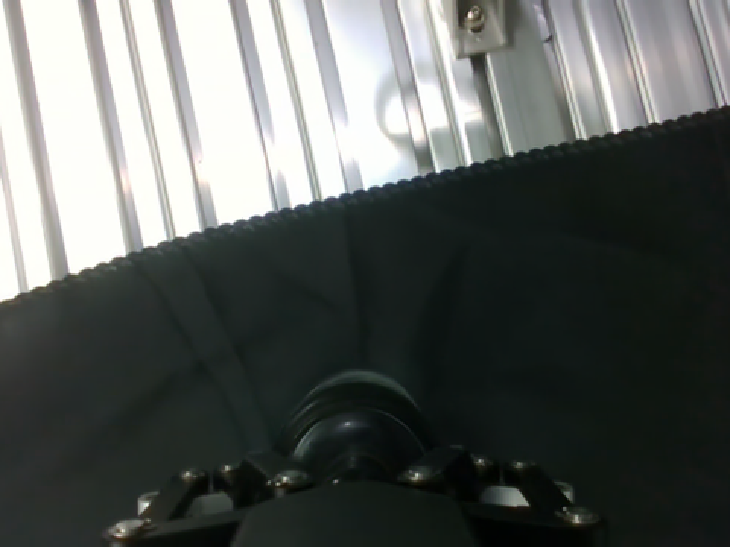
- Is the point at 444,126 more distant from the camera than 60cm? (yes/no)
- No.
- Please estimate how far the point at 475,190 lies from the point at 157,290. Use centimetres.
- 17.2cm.
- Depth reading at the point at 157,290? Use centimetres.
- 35.1cm.
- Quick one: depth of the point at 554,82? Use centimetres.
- 36.7cm.
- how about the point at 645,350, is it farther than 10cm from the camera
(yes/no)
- Yes.
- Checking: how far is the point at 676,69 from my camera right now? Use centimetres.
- 36.8cm.
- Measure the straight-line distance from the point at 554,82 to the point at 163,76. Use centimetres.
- 20.8cm.
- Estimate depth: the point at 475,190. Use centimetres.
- 36.0cm.
